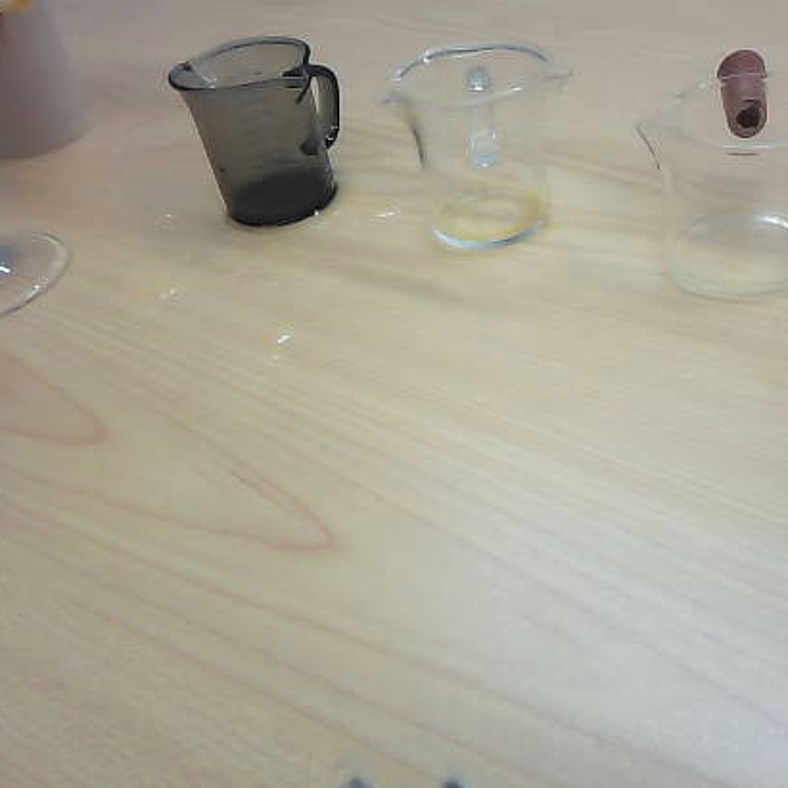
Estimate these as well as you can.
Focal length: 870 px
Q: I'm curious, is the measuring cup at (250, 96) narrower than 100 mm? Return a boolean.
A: True
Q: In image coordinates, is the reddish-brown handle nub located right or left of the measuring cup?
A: Right.
